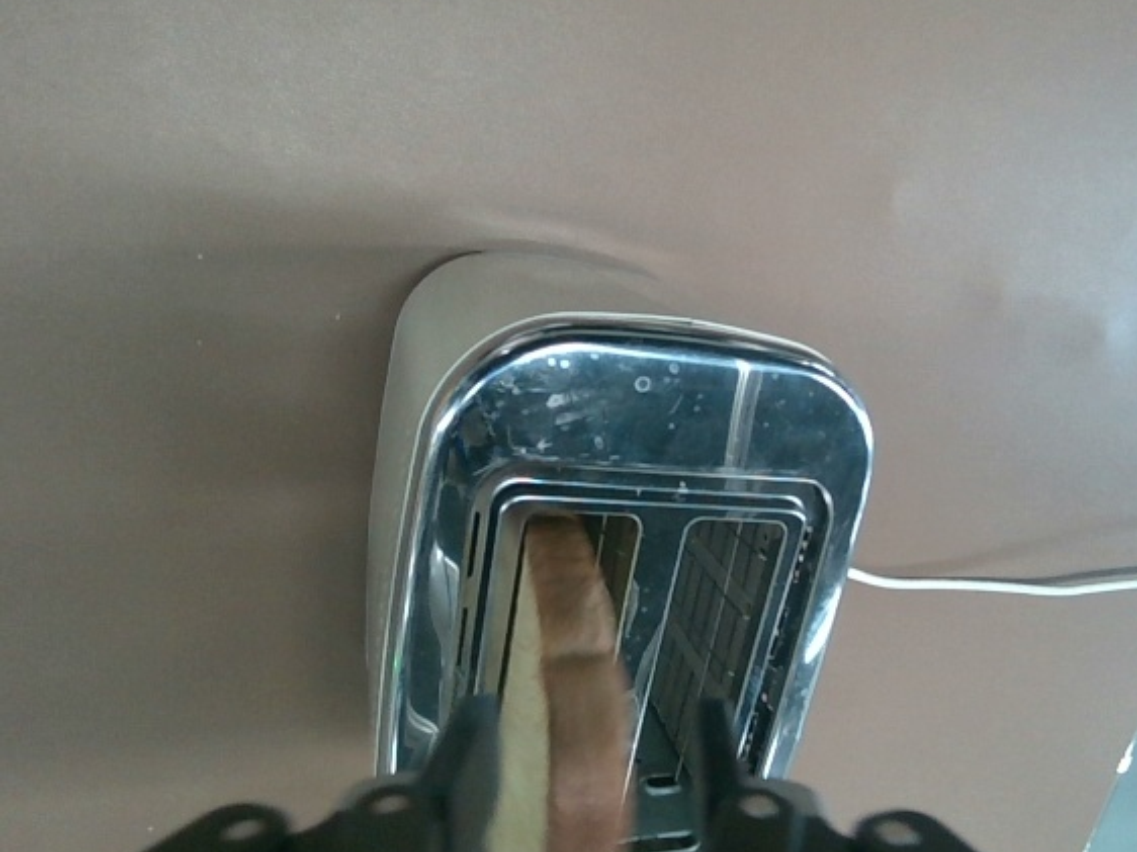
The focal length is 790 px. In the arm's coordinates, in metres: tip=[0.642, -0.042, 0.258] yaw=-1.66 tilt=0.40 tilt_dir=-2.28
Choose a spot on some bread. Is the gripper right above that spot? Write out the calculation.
Bread: pixel (561, 721)
Where the gripper would land: (541, 610)
Offset right in the image: about -0.003 m
Offset up in the image: about -0.009 m
Image right, in the arm's axes = (cos(yaw), sin(yaw)) = (cos(-1.66), sin(-1.66)) = (-0.089, -0.996)
Image up, in the arm's axes = (-sin(yaw), cos(yaw)) = (0.996, -0.089)
Move = offset right * image right + offset up * image up = -0.003 * (-0.089, -0.996) + (-0.009) * (0.996, -0.089) = (-0.009, 0.004) m
Goal = tip + move = (0.642, -0.042) + (-0.009, 0.004) = (0.633, -0.038) m
Length of the move = sqrt((-0.009)^2 + 0.004^2) = 0.010 m
Lined up (within 0.02 m)? 0.010 < 0.02, so yes
